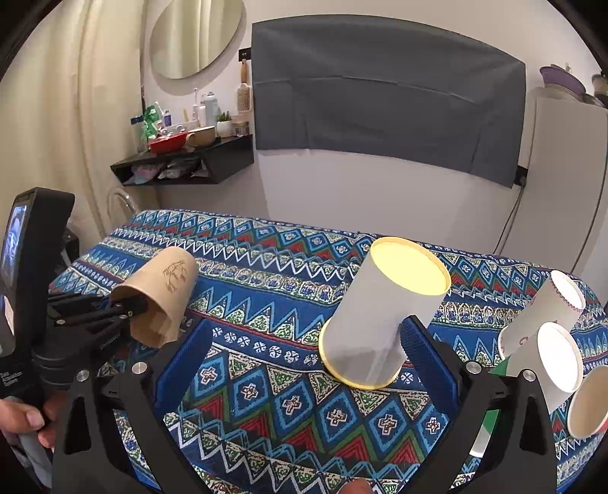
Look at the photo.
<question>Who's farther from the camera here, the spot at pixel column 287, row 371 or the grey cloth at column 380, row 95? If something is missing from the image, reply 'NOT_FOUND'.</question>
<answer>The grey cloth at column 380, row 95.</answer>
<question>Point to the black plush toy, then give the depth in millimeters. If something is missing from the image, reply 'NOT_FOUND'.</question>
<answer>NOT_FOUND</answer>
